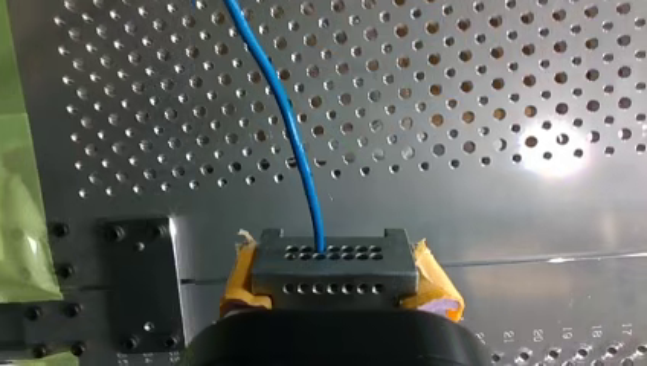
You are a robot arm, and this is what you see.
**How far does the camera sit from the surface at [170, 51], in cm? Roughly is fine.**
31 cm

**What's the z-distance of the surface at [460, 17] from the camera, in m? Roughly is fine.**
0.30 m

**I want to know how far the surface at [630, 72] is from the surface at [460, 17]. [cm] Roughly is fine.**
12 cm

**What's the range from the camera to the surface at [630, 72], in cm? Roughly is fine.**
30 cm

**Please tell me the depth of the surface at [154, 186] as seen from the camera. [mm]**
324 mm

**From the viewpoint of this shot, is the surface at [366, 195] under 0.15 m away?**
no

